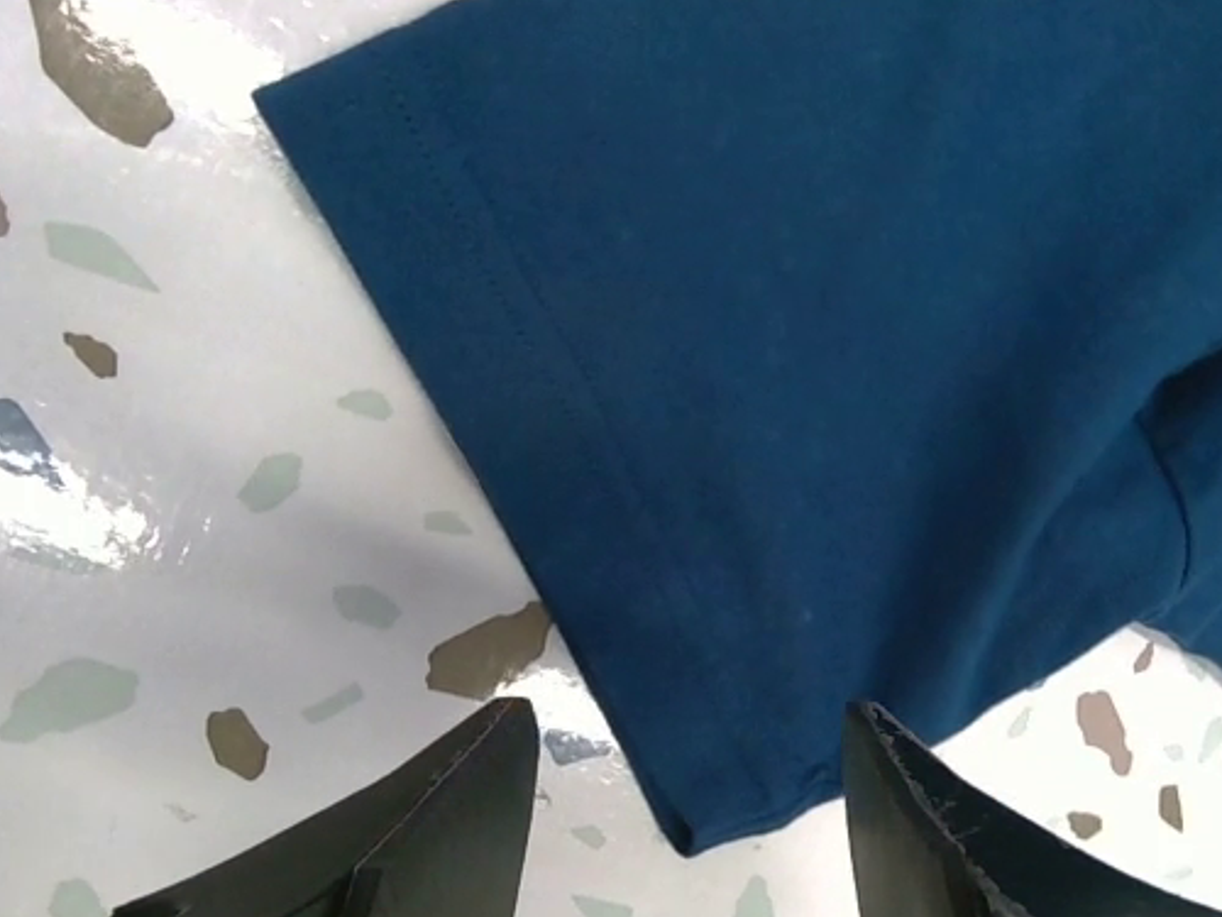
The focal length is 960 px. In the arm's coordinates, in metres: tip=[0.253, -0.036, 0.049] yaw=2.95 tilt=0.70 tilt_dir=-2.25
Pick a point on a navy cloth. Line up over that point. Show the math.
Navy cloth: pixel (883, 333)
Where the gripper would land: (616, 643)
Error right in the picture ~ 0.056 m
Error up in the picture ~ 0.059 m
Picture right, in the arm's axes = (cos(yaw), sin(yaw)) = (cos(2.95), sin(2.95)) = (-0.982, 0.190)
Picture up, in the arm's axes = (-sin(yaw), cos(yaw)) = (-0.190, -0.982)
Move = error right * picture right + error up * picture up = 0.056 * (-0.982, 0.190) + 0.059 * (-0.190, -0.982) = (-0.066, -0.047) m
Goal = tip + move = (0.253, -0.036) + (-0.066, -0.047) = (0.187, -0.083) m
Distance to move = sqrt((-0.066)**2 + (-0.047)**2) = 0.081 m
Lined up before moving (within 0.02 m)? 0.081 >= 0.02, so no
